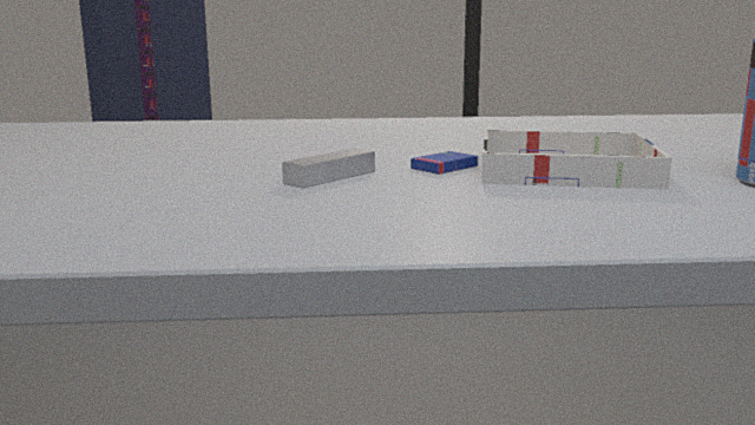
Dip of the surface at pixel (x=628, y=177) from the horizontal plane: 90 degrees
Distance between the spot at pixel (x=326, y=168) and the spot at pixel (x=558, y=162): 19.1 centimeters
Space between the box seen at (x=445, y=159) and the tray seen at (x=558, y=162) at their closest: 0.4 centimeters
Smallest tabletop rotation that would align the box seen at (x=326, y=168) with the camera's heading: 42 degrees
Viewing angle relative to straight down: 75 degrees
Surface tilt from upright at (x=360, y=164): 0 degrees
